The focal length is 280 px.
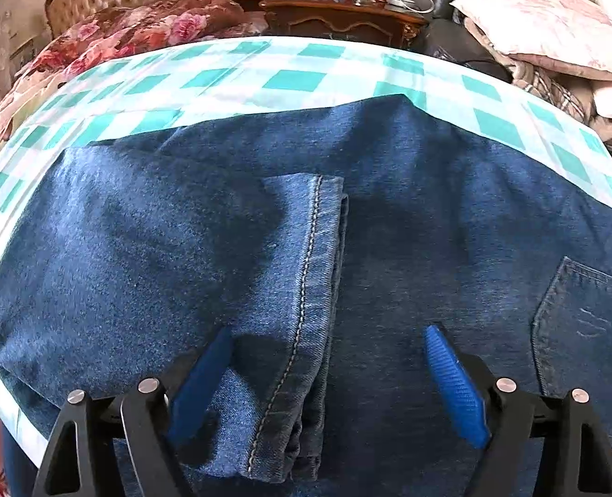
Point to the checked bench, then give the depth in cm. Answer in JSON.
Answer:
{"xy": [283, 65], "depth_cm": 29.3}

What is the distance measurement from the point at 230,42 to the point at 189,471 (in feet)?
1.73

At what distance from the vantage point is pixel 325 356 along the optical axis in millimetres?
108

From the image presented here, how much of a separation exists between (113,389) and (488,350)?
0.18 metres

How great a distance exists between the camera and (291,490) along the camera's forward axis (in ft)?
0.27

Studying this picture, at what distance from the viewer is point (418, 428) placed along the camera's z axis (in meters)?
0.09

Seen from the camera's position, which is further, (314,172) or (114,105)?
(114,105)

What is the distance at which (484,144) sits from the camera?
0.17m

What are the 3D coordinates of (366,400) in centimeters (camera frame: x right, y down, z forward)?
(2.4, 6.2, 10.1)

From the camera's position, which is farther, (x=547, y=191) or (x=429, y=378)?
(x=547, y=191)

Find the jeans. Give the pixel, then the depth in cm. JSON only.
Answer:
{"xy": [421, 225], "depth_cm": 14.6}

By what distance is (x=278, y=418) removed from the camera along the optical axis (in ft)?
0.29

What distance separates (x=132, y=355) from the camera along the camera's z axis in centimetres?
11.5

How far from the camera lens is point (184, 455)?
0.273 ft

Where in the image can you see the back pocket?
[591,312]

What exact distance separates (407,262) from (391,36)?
3.262 ft

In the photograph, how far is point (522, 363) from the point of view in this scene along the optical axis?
9.8 centimetres

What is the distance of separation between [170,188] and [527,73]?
0.70 meters

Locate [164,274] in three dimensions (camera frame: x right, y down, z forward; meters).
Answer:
(-0.072, 0.013, 0.132)

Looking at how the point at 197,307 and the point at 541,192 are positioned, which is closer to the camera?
the point at 197,307
